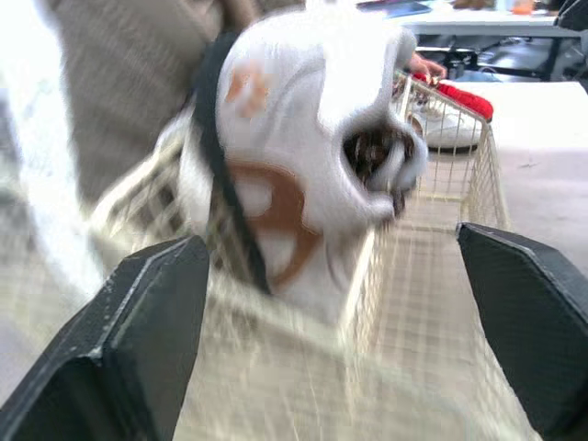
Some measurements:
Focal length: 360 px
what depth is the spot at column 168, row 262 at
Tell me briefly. Roughly 7.3 centimetres.
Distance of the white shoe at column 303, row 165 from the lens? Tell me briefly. Approximately 12.5 centimetres.
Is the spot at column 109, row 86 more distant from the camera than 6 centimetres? Yes.
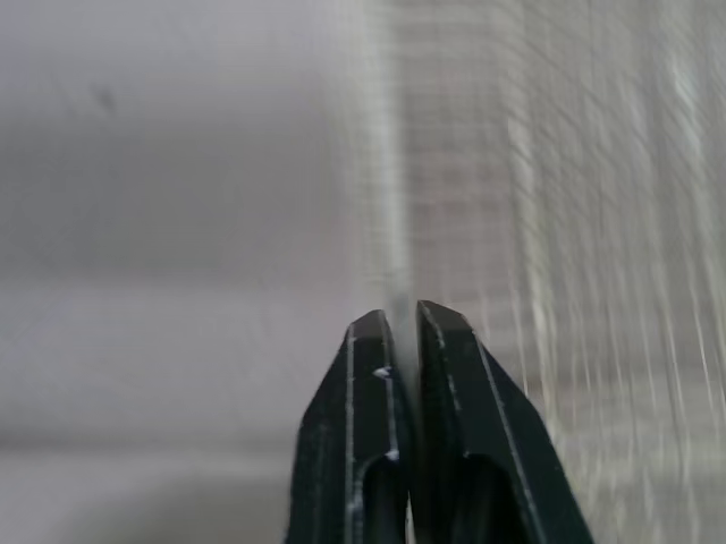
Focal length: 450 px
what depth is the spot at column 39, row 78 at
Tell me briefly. Roughly 15.3 centimetres.
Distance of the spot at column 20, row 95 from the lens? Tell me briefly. Approximately 15.2 centimetres.
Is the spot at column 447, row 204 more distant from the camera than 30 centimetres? No.
